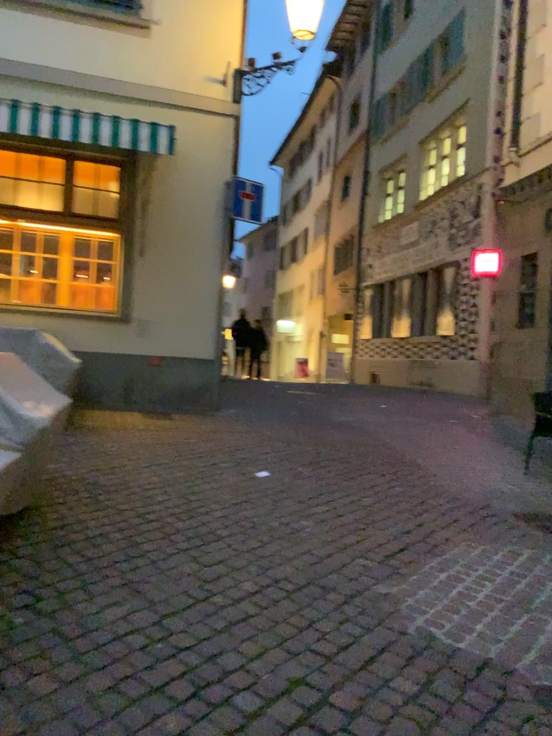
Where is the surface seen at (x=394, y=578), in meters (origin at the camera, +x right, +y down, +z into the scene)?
(0.63, 1.15, 3.23)

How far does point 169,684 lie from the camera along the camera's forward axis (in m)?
2.13

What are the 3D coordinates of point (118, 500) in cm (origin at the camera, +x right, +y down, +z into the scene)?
(-101, 90, 395)

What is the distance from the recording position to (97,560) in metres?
3.04

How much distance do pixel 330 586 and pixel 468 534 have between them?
143 cm

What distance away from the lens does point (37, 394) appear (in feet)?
11.3

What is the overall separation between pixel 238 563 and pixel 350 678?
1046mm

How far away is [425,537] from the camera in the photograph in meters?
3.91

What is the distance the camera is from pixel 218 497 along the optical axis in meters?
4.27

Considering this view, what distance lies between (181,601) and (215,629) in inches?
10.7

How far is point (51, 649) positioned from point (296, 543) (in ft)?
5.35

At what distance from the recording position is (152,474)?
461 cm

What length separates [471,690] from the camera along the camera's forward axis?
7.52ft

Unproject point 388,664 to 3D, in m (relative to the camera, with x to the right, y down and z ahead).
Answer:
(0.44, 1.19, 2.40)

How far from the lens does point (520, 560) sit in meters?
3.68

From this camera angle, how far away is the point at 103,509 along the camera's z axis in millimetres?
3760
